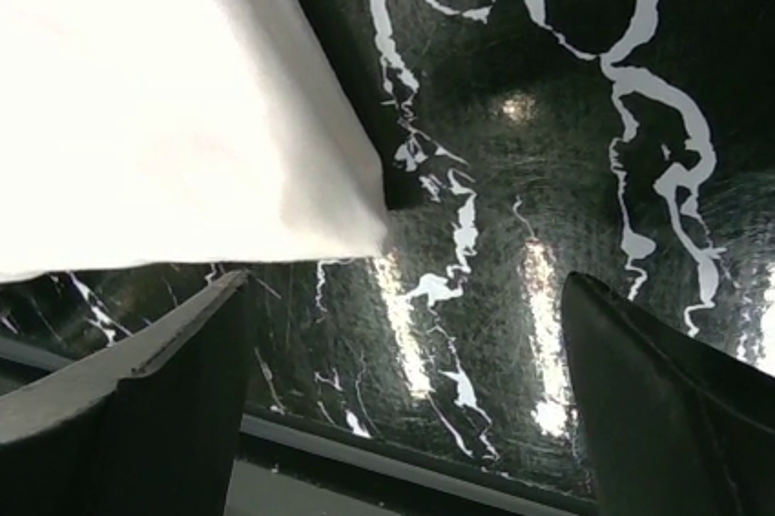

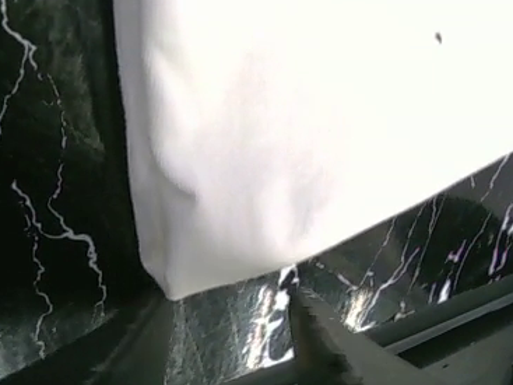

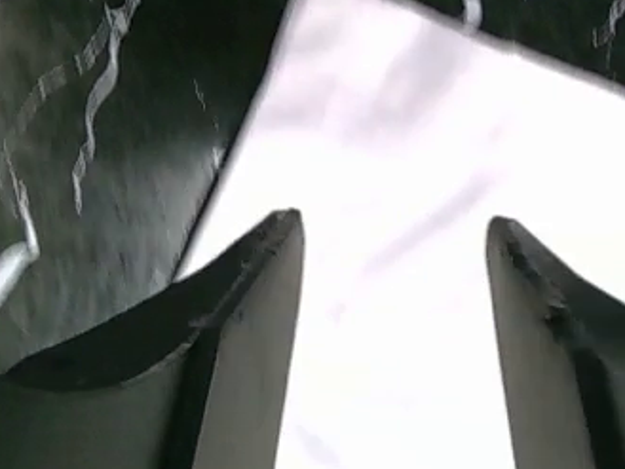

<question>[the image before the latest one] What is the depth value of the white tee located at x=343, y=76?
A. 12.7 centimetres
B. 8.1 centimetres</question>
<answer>A. 12.7 centimetres</answer>
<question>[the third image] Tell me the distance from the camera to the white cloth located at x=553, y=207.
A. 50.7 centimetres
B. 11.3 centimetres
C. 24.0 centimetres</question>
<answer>C. 24.0 centimetres</answer>
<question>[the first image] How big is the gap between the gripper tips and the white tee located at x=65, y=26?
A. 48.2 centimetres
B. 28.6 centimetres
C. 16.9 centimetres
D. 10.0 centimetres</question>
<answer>D. 10.0 centimetres</answer>
